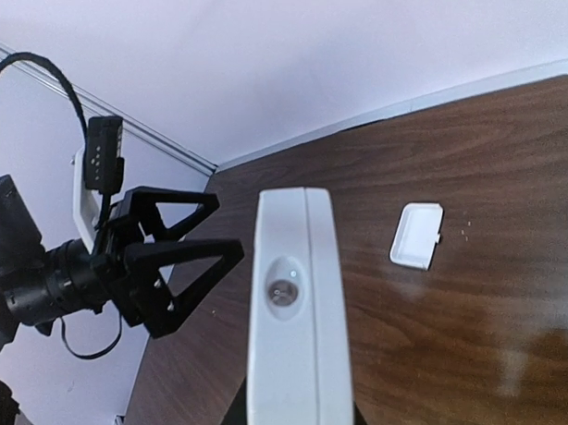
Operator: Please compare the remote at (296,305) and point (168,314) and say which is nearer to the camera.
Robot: Should be the remote at (296,305).
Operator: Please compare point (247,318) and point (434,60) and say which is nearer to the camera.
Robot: Should be point (434,60).
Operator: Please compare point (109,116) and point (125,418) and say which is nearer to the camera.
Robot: Should be point (109,116).
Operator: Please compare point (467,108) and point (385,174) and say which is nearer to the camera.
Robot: Should be point (467,108).
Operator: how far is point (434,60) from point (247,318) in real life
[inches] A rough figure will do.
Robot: Just about 15 inches.
